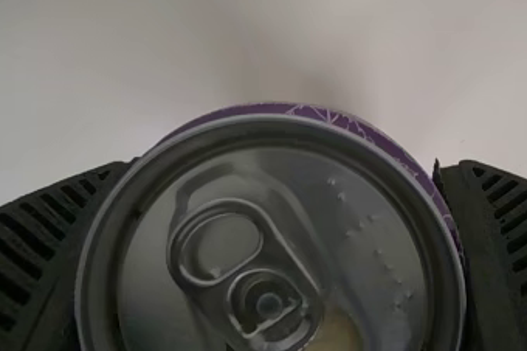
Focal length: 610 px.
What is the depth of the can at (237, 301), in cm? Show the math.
Actual size ≈ 5.4 cm
Edges: (76, 301), (464, 301)
Size in the image = 464 - 76 = 388 px
Distance = focal length × actual size / size in the image = 610 × 5.4 / 388 = 8.5 cm
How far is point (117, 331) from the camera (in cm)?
8.5
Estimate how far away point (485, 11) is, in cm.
25.9
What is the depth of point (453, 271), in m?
0.086
